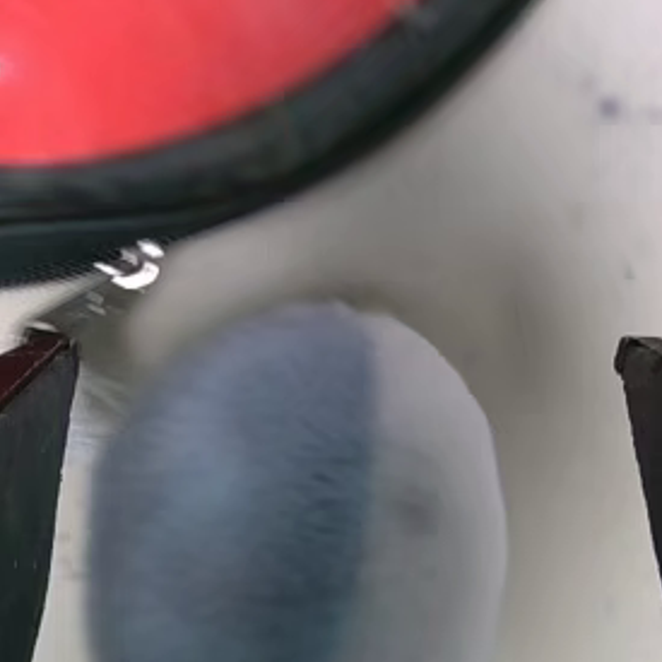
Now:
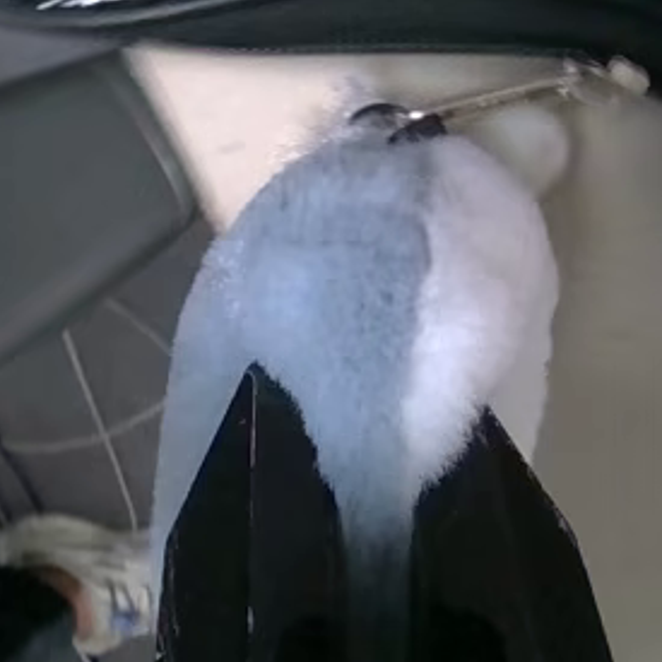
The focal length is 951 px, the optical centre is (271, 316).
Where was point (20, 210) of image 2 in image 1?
out of view
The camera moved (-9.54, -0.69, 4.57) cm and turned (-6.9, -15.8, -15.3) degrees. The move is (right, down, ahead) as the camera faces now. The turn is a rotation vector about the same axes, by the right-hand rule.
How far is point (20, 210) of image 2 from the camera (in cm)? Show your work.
Match in image 1: out of view, so can't triangulate
Depth ~ 31.3 cm
